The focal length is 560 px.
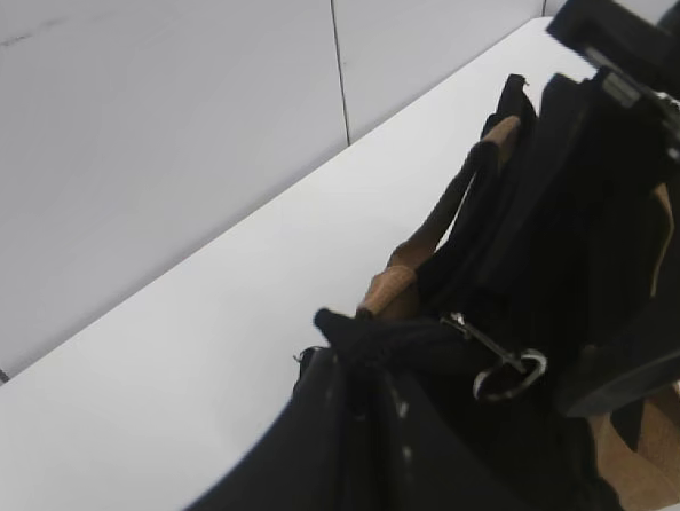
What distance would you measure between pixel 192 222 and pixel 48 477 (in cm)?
22.9

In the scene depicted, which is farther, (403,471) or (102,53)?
(102,53)

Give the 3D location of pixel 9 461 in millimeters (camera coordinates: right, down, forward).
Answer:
(-231, 144, 405)

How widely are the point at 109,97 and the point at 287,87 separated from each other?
0.168m

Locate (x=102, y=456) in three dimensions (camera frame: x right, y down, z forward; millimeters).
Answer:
(-163, 138, 396)

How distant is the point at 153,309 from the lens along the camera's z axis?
0.479 metres

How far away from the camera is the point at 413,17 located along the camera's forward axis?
0.589m

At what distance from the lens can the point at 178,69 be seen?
43.4 centimetres

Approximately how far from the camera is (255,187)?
1.813 ft

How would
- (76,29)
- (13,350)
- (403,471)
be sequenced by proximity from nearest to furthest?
(403,471) → (76,29) → (13,350)

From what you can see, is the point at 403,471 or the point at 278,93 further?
the point at 278,93

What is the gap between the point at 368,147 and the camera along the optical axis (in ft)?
1.943

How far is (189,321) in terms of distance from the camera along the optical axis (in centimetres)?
46.7

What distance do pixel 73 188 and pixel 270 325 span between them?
0.181 m

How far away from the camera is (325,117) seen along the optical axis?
573 millimetres

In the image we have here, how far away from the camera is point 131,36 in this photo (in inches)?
15.64

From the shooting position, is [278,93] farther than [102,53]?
Yes

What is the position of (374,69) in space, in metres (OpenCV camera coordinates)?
(0.037, -0.196, 0.587)

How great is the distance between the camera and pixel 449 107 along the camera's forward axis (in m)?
0.616

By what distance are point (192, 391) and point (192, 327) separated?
0.199 ft

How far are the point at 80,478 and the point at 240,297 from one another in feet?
0.563

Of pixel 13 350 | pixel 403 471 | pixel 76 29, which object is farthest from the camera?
pixel 13 350

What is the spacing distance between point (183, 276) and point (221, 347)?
0.089 meters
